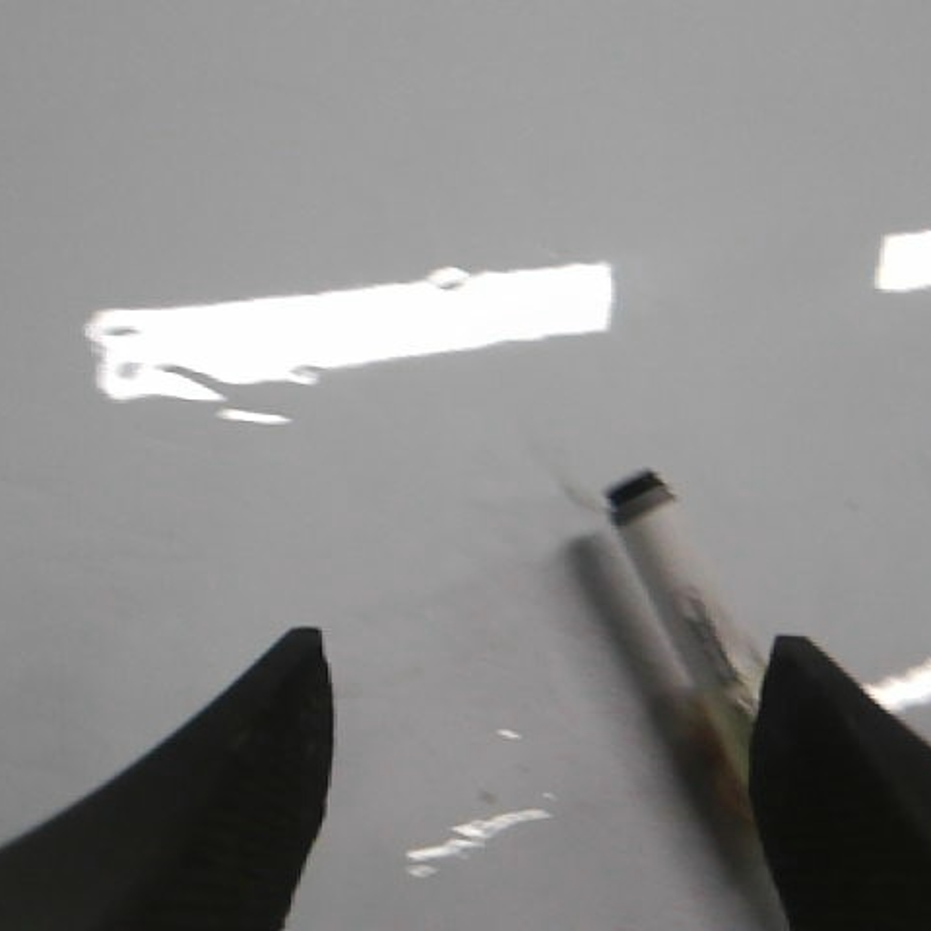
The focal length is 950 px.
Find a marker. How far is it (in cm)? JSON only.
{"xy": [724, 660], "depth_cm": 21.4}
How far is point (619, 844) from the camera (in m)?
0.212
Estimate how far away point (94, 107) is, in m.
0.224
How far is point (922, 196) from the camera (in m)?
0.325
